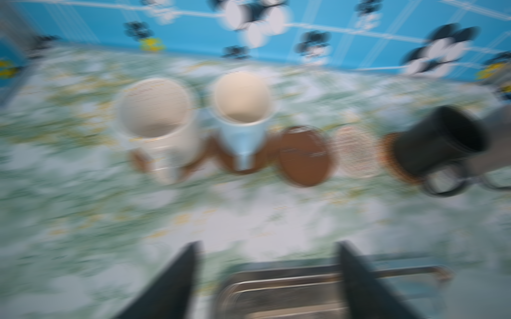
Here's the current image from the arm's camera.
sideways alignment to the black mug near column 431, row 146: Right 10.1 in.
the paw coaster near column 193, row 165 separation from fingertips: 8.8 in.
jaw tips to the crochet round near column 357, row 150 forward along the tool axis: 9.4 in.
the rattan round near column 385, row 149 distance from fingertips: 13.9 in.
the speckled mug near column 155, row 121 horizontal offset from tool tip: Left 6.7 in.
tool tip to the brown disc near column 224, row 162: 8.2 in.
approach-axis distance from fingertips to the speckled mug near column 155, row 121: 8.1 in.
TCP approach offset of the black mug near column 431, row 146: 7.1 in.
